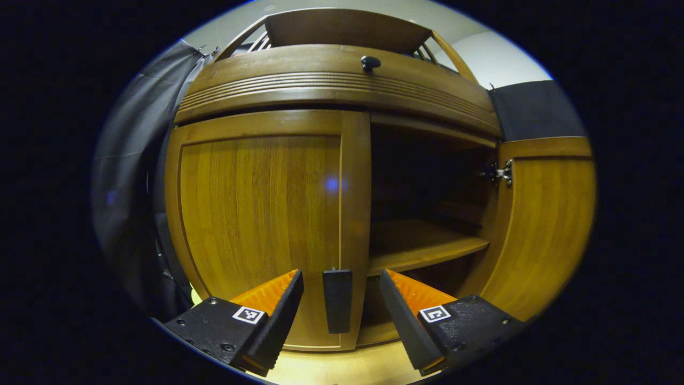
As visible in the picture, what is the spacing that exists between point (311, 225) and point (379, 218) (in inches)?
12.45

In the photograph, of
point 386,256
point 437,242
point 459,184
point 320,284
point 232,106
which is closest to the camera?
point 232,106

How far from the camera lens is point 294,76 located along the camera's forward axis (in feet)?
0.47

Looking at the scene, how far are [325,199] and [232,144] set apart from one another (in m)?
0.12

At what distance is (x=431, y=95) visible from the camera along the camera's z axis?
0.16 metres

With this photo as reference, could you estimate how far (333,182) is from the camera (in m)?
0.17

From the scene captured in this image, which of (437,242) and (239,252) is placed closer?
(239,252)

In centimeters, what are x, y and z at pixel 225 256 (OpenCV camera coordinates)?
(-13.6, 8.2, 15.5)

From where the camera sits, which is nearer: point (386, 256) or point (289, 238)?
point (289, 238)

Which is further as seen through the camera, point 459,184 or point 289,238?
point 459,184

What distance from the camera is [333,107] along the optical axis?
0.16 meters

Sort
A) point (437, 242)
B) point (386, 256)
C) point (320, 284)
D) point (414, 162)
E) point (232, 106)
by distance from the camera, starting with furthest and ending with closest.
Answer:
point (414, 162), point (437, 242), point (386, 256), point (320, 284), point (232, 106)

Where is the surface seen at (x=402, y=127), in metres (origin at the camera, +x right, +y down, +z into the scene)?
(0.072, -0.090, 0.178)

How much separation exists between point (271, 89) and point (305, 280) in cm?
24.7

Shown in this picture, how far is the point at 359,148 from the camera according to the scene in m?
0.16

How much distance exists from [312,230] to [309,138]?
10.4 centimetres

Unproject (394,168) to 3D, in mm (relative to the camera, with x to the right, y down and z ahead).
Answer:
(142, -81, 437)

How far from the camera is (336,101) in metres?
0.15

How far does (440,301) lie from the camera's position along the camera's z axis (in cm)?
7.5

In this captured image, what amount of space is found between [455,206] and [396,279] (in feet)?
1.01

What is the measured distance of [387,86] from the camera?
15.6cm

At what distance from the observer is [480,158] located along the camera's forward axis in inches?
9.49

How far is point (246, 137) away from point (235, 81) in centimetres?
9.8
